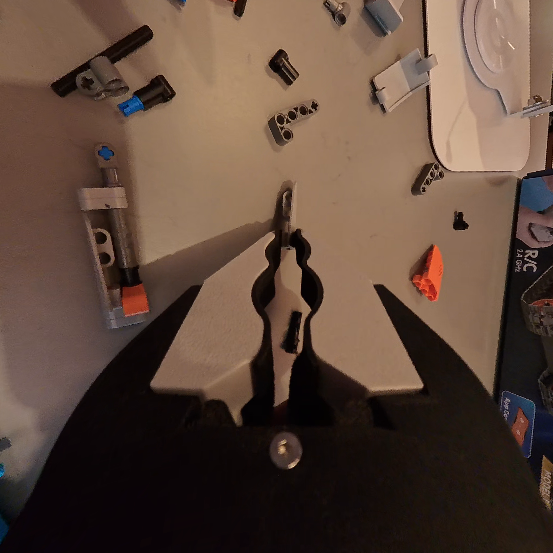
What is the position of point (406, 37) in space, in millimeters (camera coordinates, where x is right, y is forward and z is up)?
(95, 184, 173)

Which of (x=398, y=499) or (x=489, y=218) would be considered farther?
(x=489, y=218)

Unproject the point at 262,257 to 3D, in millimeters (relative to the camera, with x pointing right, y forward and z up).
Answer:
(-5, 109, 8)

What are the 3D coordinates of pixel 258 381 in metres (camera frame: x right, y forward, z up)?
(-0.004, 0.075, -0.027)

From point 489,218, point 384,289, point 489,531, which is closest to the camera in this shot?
point 489,531

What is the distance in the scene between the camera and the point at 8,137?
102mm

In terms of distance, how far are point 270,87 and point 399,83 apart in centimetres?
10.3

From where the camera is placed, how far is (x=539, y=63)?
27.4cm

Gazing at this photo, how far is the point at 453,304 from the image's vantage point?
239 mm

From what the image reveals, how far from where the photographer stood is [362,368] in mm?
68

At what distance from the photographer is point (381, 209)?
0.190 metres

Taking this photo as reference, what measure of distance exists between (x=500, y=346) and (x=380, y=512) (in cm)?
32.8

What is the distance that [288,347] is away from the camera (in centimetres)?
16.1

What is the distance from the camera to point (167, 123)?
12.4 centimetres

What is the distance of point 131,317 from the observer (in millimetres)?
123

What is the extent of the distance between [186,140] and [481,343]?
308mm

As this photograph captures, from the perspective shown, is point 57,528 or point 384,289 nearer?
point 57,528

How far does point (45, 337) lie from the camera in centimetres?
11.4

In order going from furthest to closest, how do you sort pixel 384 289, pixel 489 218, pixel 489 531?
1. pixel 489 218
2. pixel 384 289
3. pixel 489 531

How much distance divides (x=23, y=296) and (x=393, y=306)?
134mm

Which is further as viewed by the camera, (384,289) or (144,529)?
(384,289)

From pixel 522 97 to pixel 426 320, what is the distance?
9.76 inches

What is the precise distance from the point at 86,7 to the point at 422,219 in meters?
0.226
